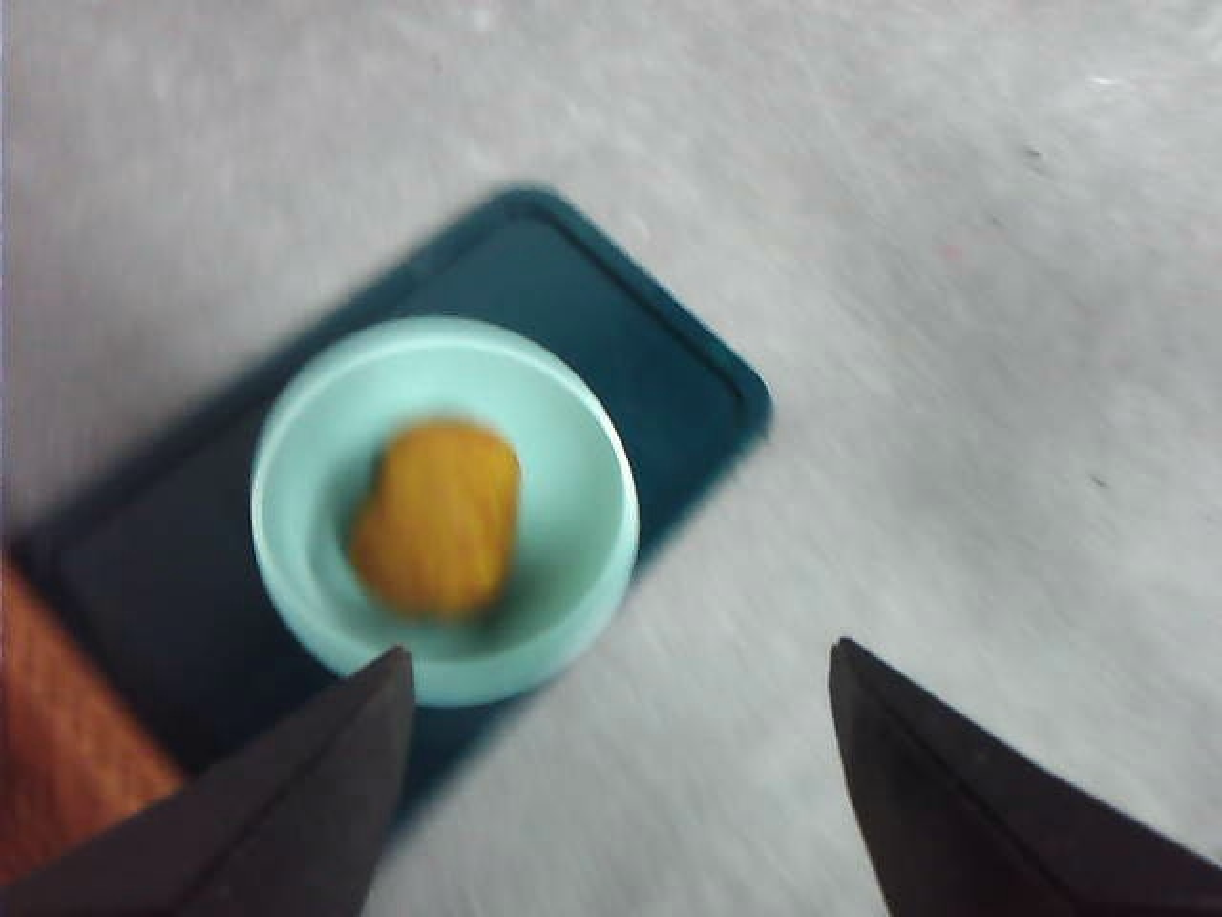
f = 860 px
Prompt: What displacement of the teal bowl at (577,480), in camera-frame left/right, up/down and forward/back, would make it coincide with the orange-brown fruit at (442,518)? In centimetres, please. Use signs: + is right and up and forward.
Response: -4.5, -1.3, -2.1

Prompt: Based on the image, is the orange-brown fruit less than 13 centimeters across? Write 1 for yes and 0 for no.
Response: 1

